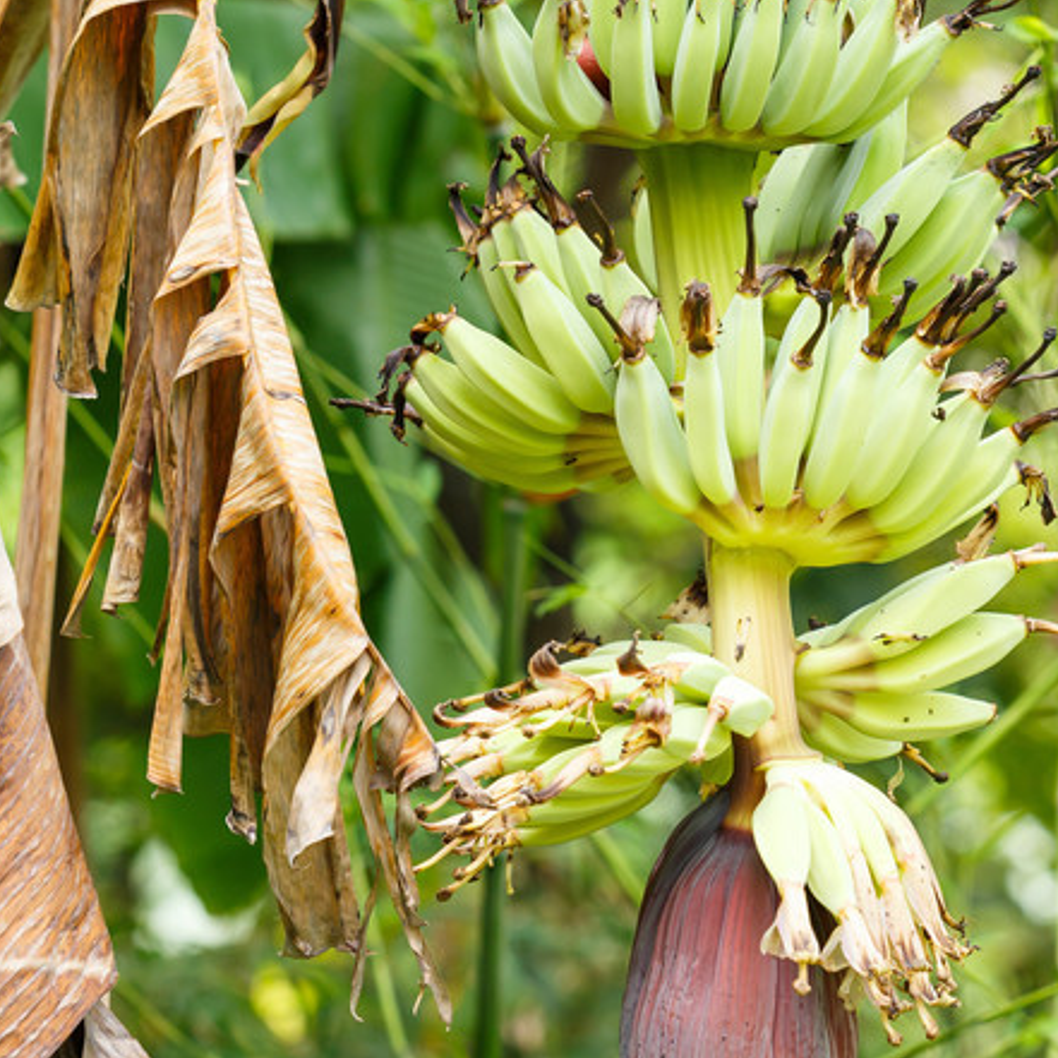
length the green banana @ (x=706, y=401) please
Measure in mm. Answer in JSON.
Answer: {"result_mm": 88}
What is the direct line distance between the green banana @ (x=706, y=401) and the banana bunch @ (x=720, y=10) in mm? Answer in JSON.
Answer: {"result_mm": 149}
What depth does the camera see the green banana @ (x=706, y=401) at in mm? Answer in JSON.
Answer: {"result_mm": 1069}
